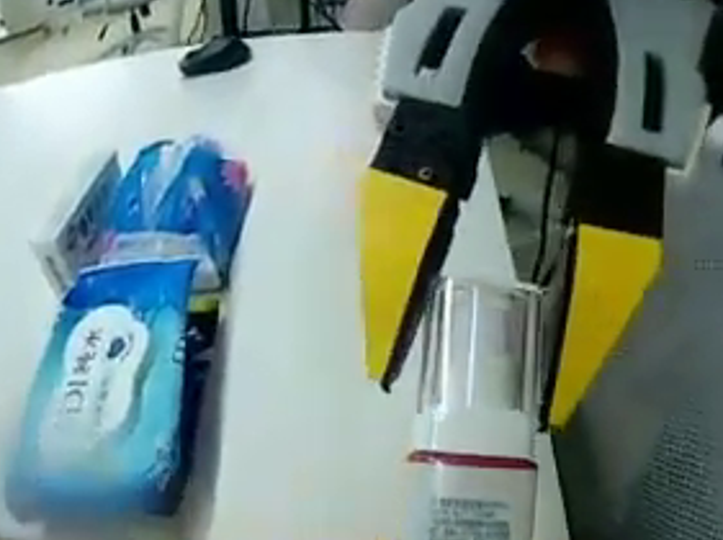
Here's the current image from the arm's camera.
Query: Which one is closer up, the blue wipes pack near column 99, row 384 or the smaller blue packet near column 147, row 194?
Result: The blue wipes pack
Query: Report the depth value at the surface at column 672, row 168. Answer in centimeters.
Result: 12 cm
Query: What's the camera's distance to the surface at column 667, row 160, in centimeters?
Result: 11 cm
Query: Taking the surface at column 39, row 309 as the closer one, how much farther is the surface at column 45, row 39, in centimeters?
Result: 295 cm
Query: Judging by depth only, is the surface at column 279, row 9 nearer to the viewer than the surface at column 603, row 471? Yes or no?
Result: No
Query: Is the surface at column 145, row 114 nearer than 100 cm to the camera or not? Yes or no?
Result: Yes
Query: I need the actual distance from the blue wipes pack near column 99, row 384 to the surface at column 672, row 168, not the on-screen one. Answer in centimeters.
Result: 30 cm
